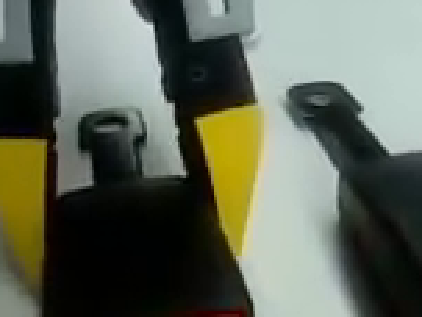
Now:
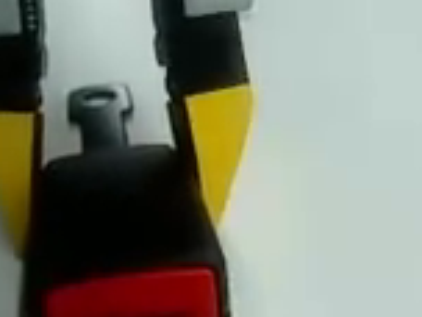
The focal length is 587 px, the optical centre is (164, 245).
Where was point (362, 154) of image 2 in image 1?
out of view
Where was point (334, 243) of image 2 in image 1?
out of view
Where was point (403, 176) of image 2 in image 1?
out of view
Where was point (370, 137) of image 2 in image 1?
out of view
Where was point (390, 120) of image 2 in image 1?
out of view
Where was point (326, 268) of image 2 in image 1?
out of view
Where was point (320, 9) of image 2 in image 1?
out of view
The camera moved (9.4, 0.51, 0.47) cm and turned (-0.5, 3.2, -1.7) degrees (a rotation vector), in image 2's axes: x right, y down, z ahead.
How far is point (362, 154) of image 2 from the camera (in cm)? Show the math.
Same point in image 1: out of view, so can't triangulate
Depth ≈ 21.1 cm
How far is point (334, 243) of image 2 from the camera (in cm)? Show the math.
Same point in image 1: out of view, so can't triangulate
Depth ≈ 17.9 cm
